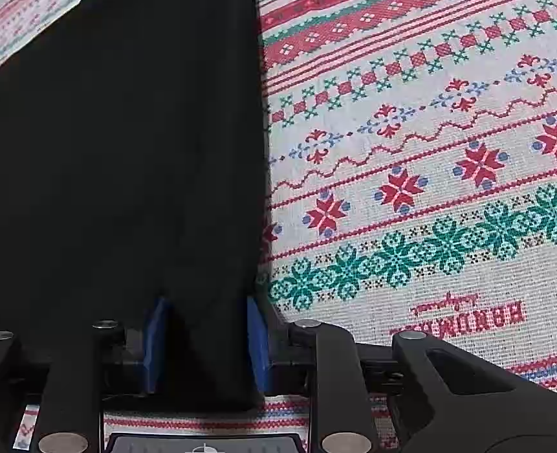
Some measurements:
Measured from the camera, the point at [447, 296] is 13.7cm away.
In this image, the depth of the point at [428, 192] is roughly 15.5cm.
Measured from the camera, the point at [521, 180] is 14.0cm away.
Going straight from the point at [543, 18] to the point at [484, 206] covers 8.6cm.
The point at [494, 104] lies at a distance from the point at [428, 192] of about 4.1cm.
